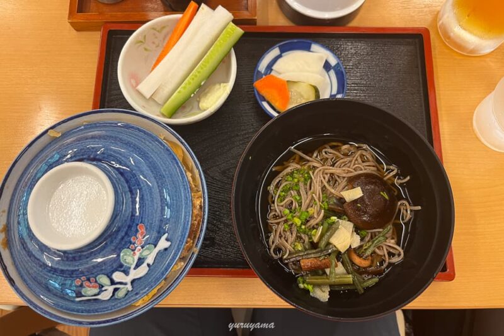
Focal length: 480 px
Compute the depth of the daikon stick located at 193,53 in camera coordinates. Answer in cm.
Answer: About 50 cm.
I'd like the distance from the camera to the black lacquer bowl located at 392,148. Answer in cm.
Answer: About 46 cm.
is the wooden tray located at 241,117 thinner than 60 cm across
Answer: Yep.
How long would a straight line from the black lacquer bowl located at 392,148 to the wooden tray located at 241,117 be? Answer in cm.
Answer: 17 cm or so.
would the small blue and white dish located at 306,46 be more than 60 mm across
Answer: Yep.
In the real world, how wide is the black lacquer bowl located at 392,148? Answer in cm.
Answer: My estimate is 21 cm.
